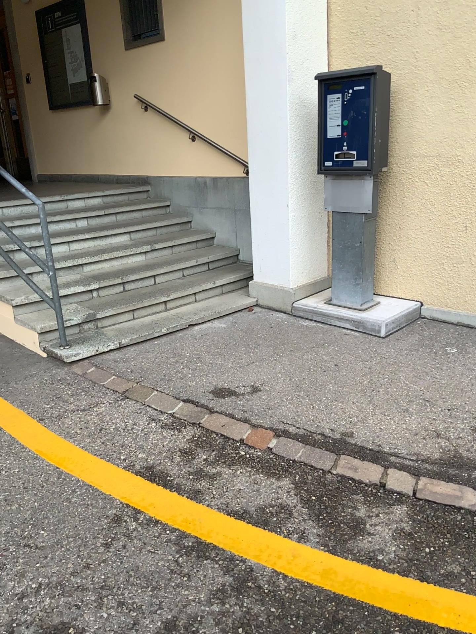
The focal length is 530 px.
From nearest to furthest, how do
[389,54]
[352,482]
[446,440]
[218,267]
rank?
[352,482]
[446,440]
[389,54]
[218,267]

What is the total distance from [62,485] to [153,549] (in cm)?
62

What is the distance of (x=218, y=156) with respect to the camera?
4.98m

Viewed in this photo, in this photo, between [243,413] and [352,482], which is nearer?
[352,482]

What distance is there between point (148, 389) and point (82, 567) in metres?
1.35

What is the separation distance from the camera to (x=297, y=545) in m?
1.98

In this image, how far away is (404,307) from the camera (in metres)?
4.02

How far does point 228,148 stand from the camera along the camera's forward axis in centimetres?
487

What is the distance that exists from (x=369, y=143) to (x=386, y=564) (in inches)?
104

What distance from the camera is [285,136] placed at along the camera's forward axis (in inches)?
153

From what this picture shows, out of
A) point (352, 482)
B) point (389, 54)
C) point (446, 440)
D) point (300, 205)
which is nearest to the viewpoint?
point (352, 482)

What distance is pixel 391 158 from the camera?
12.7ft

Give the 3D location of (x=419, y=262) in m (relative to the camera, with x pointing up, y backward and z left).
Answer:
(0.36, -3.98, -1.38)

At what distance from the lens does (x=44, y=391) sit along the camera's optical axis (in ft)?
10.6

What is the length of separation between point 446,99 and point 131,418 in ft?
9.47

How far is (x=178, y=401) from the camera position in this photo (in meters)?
3.04

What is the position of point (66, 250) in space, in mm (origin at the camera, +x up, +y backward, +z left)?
(526, -4617, 1491)

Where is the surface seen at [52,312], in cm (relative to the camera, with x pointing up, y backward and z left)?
(-1, -390, 137)

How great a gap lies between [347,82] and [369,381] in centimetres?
200

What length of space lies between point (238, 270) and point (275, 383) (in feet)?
6.26

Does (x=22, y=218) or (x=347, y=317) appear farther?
(x=22, y=218)

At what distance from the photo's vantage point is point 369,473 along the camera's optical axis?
7.72ft

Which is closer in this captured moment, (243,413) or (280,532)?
(280,532)
